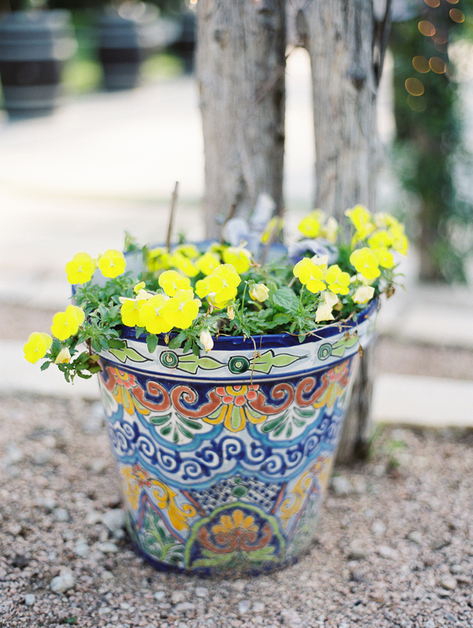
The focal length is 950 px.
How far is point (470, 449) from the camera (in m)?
1.490
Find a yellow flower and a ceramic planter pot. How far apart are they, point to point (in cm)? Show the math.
Yellow flower: pixel (155, 315), depth ≈ 99.8 cm
Ceramic planter pot: pixel (229, 443), depth ≈ 108.6 cm
Offset in the image plane ≈ 16.5 cm
Depth offset = 108.6 - 99.8 = 8.8 cm
Distance = √(offset in the image plane² + depth offset²) = √(16.5² + 8.8²) = 18.7 cm
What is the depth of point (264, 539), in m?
1.176
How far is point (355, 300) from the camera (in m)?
1.083
